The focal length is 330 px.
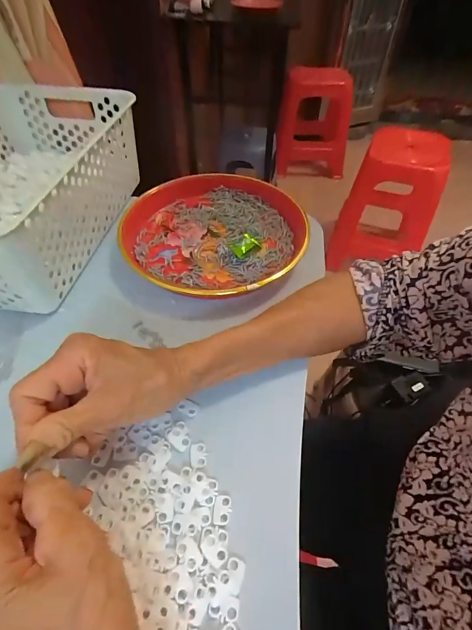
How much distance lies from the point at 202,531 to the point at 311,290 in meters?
0.210

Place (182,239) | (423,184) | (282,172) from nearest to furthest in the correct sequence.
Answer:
(182,239) < (423,184) < (282,172)

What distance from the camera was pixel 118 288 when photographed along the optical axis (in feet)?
1.212

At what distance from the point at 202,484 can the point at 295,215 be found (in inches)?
12.99

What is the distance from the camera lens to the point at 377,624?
37.3 centimetres

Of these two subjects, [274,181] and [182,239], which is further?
[274,181]

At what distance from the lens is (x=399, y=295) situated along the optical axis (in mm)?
298

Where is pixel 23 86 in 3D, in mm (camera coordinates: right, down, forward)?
(-289, -310, 454)

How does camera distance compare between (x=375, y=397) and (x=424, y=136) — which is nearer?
(x=375, y=397)

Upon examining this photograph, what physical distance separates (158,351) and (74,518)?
110mm

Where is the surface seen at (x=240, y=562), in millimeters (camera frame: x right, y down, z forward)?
(3, 160, 215)

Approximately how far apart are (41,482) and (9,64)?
52.4 centimetres

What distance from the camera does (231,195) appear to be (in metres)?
0.472

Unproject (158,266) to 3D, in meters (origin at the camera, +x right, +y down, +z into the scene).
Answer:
(-0.090, -0.056, 0.387)

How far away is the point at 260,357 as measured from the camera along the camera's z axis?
277 mm

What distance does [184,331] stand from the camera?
33.7 centimetres

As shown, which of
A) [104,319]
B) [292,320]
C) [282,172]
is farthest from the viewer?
[282,172]

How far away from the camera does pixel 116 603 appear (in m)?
0.150

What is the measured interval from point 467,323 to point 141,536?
0.971 ft

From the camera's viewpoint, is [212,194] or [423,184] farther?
[423,184]

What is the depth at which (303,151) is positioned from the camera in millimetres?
2134

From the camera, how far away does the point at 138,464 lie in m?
0.252

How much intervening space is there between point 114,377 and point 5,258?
0.156 m
